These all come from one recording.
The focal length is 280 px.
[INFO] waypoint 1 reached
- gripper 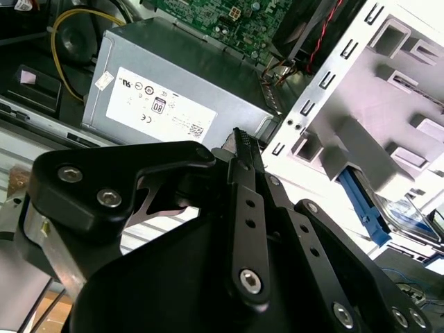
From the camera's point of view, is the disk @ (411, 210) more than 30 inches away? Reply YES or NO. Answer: NO
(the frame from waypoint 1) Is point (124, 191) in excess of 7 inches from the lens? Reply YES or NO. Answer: NO
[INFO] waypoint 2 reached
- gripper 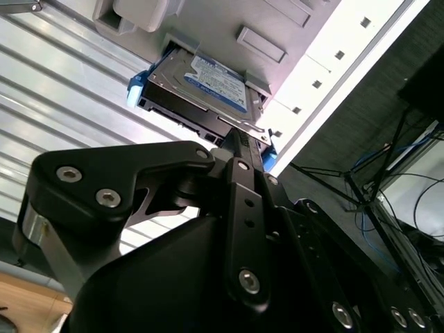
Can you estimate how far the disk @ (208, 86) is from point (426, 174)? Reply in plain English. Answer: The direct distance between point (426, 174) and the disk @ (208, 86) works out to 52.5 inches.
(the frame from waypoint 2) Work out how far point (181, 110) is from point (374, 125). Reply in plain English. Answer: distance from point (181, 110) to point (374, 125) is roughly 49.7 inches
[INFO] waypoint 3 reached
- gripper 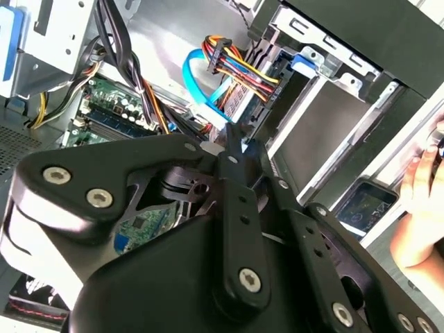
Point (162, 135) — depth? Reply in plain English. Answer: Relative to the camera, point (162, 135) sits at a depth of 4.2 inches.
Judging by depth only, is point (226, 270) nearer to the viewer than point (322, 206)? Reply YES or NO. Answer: YES
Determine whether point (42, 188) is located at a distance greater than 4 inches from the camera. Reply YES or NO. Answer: NO
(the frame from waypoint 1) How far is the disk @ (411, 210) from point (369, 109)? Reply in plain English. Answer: Measured in 3D, the distance from the disk @ (411, 210) to point (369, 109) is 5.4 inches.
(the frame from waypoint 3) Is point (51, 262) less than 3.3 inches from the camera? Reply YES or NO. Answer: YES
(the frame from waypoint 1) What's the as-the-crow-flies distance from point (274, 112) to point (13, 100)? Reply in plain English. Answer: A straight line from point (274, 112) to point (13, 100) would be 7.9 inches long.
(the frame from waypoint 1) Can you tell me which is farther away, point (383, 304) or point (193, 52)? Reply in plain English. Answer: Of the two, point (383, 304) and point (193, 52), the farther is point (193, 52).
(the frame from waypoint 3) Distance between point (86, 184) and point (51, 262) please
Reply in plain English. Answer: Going straight from point (86, 184) to point (51, 262) covers 0.8 inches.
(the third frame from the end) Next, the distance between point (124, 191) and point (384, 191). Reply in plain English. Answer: From point (124, 191) to point (384, 191) it is 10.1 inches.
